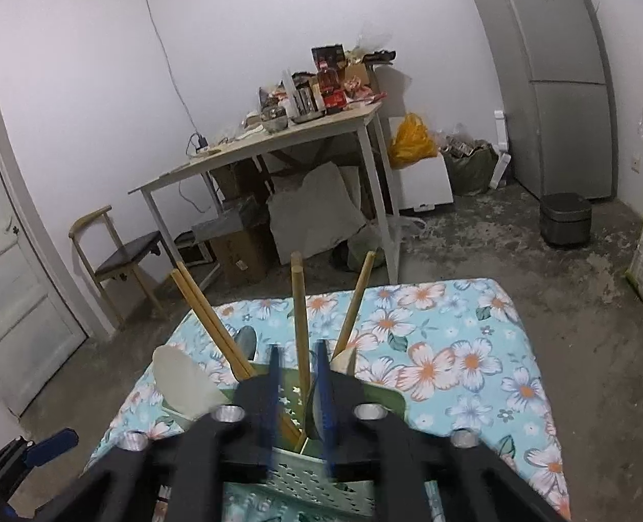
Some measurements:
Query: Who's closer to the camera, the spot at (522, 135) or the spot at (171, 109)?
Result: spot at (522, 135)
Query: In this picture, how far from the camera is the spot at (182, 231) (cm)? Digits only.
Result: 222
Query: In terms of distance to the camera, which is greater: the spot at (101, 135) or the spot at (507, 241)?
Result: spot at (101, 135)
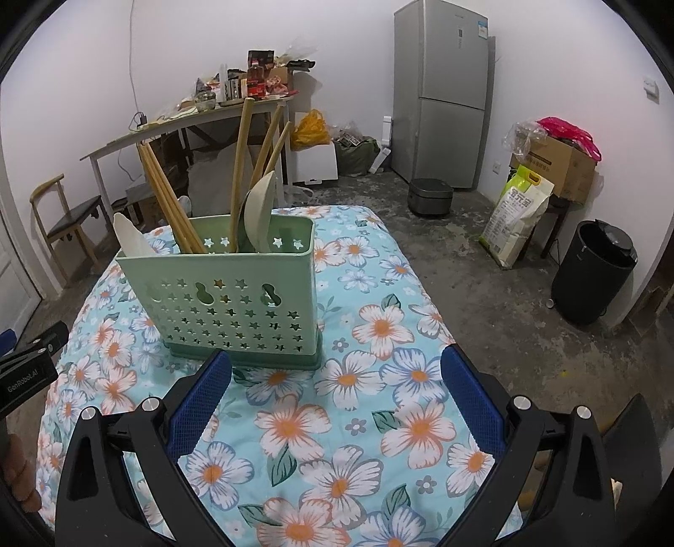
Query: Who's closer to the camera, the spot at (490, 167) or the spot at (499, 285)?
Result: spot at (499, 285)
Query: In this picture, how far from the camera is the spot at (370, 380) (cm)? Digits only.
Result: 24
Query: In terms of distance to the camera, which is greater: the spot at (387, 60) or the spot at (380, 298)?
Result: spot at (387, 60)
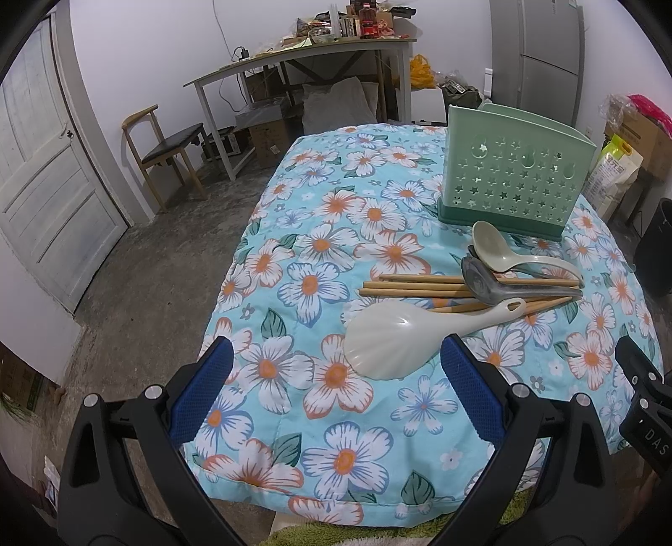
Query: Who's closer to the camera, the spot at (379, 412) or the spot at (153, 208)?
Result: spot at (379, 412)
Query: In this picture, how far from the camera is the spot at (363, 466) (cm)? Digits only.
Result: 14
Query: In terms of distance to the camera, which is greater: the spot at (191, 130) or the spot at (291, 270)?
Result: spot at (191, 130)
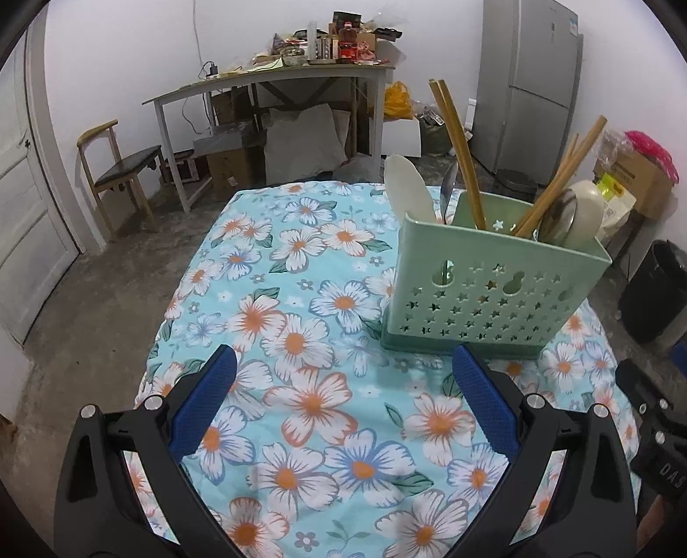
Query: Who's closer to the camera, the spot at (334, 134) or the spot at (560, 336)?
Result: spot at (560, 336)
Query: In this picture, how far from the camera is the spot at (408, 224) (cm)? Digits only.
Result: 16
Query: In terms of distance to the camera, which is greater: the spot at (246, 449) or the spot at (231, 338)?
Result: spot at (231, 338)
